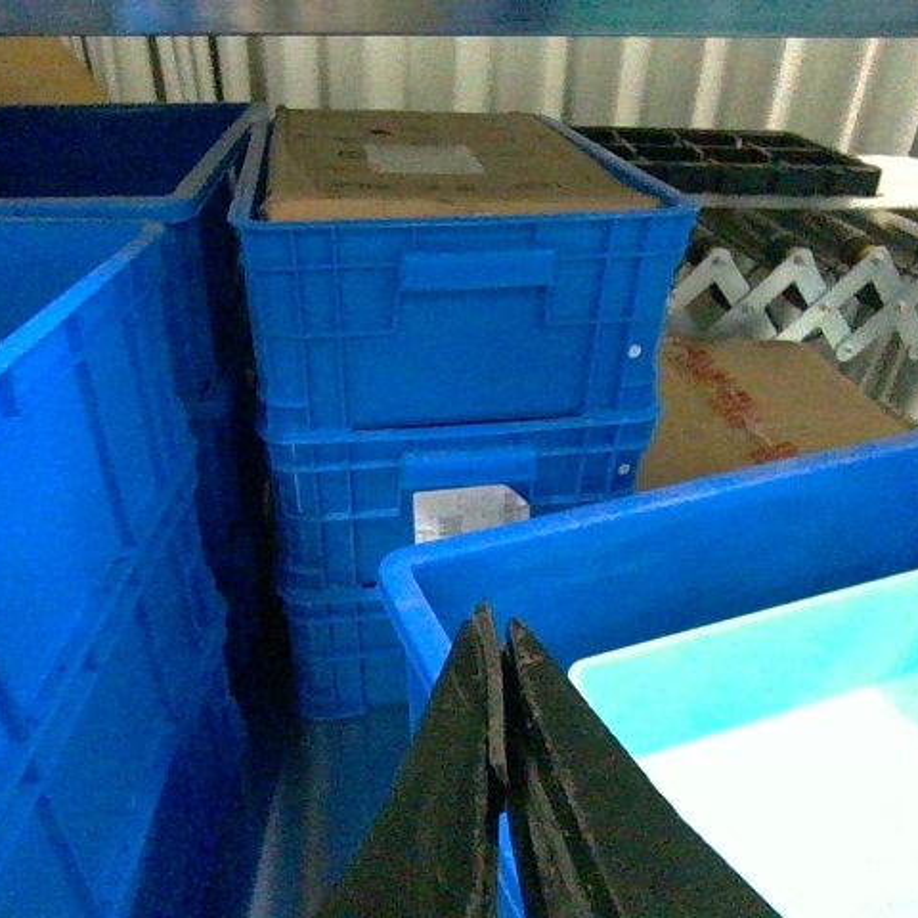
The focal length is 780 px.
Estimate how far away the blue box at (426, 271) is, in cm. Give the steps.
Actual span ≈ 30.2 cm
Edge pixels: (248, 283), (681, 254)
Span in pixels = √((681 − 248)² + (283 − 254)²) = 434 px
Distance from the camera = focal length × actual span / span in pixels = 780 × 30.2 / 434 = 54.3 cm
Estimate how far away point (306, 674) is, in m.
0.709
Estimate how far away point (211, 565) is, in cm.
64.7
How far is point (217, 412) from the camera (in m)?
0.613
